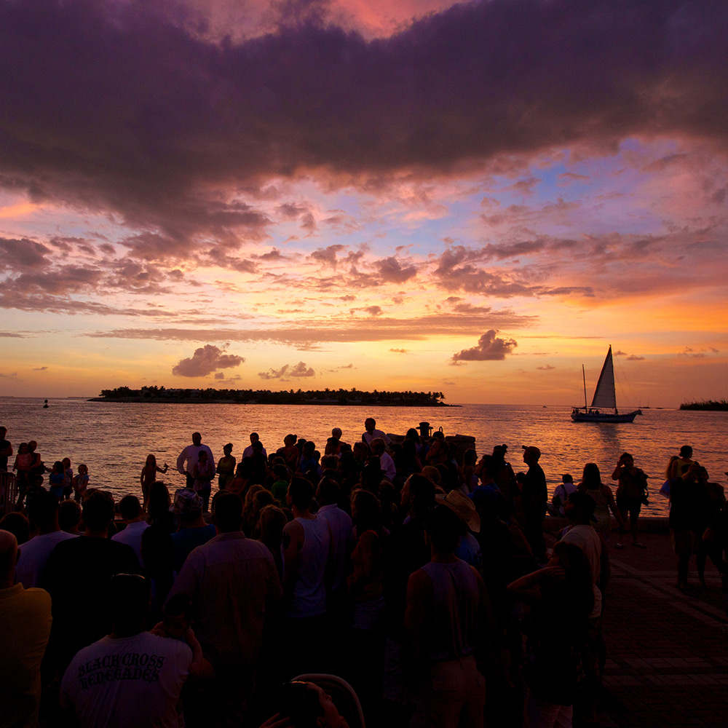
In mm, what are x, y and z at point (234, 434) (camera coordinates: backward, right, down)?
(-68938, -18139, 9963)

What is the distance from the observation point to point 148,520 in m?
4.76

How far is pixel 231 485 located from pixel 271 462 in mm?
2236

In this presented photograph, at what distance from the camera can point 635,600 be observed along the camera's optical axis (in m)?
7.49

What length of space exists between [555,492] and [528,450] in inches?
54.5

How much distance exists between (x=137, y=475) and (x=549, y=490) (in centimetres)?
2469

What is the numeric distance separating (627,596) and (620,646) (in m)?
2.05

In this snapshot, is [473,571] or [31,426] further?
[31,426]

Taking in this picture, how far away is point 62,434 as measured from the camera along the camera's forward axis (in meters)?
62.6

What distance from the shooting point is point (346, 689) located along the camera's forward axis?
2.29 m

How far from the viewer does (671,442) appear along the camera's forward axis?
3083 inches

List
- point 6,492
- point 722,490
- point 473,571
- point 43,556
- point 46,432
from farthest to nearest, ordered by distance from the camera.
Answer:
point 46,432 > point 6,492 > point 722,490 > point 43,556 > point 473,571

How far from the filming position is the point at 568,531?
4.14 metres

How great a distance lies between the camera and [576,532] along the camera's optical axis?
3.83 metres

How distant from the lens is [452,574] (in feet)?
9.34

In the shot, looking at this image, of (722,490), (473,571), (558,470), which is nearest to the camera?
(473,571)

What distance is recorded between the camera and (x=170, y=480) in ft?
89.3

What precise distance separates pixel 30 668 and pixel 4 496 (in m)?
10.2

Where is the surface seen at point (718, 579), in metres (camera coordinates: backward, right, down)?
(-8.76, 6.33, 3.85)

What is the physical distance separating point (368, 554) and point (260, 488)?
1.81 meters

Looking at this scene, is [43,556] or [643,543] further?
[643,543]

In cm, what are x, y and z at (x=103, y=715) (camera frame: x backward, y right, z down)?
(-208, -110, 149)

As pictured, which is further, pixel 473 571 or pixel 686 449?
pixel 686 449
